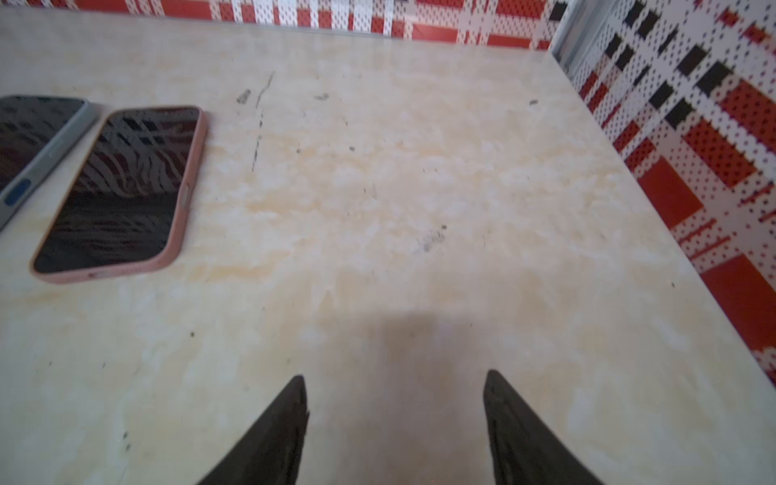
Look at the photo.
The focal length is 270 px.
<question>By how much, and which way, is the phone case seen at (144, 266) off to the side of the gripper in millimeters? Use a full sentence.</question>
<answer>The horizontal offset in the image from the tool tip to the phone case seen at (144, 266) is 154 mm to the left.</answer>
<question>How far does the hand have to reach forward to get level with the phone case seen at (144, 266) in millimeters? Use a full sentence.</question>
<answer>The along-axis distance from the fingertips to the phone case seen at (144, 266) works out to 84 mm.</answer>
